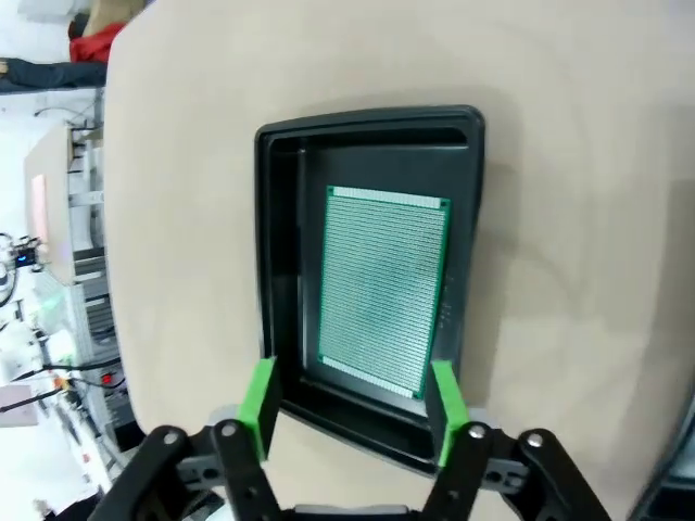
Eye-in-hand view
How far away from the viewer does the surface at (630,323) sit? Measure in inches. Tell me briefly. It's 5.9 inches away.
From the viewpoint of this shot, is the surface at (179,372) under 7.3 inches away? Reply YES or NO. NO
the depth at the surface at (426,156)? Measure in inches. Tell me briefly. 7.7 inches from the camera.
